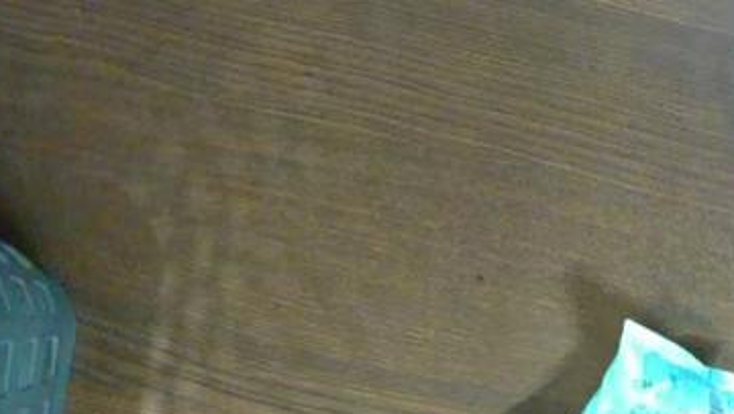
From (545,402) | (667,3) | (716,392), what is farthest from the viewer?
(667,3)

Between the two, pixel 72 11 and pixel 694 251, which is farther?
pixel 72 11

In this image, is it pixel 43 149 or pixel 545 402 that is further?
pixel 43 149

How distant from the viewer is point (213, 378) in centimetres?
37.1

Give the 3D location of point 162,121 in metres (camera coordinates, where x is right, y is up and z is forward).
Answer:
(-0.115, 0.047, 0.396)

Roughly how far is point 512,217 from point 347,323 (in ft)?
0.367

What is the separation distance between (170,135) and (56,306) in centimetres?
11.1

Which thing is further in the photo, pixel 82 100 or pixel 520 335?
pixel 82 100

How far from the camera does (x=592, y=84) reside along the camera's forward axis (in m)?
0.387

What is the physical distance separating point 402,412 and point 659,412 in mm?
138

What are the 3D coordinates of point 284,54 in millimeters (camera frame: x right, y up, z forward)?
(-46, 87, 398)

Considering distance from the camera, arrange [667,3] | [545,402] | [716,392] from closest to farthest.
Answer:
1. [716,392]
2. [545,402]
3. [667,3]

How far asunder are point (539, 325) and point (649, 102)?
0.147 meters

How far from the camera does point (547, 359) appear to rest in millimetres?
363

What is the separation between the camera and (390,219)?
0.380 metres

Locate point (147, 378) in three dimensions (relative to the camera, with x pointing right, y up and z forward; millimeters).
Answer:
(-121, -95, 373)

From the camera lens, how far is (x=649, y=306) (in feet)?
1.197

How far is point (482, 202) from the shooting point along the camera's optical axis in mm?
379

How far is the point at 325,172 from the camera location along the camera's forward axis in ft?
1.267

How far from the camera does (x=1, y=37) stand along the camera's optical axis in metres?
0.408

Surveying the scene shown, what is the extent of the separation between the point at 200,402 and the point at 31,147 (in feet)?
0.566

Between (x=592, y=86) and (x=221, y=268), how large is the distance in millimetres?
239

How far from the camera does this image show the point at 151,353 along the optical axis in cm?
37.5
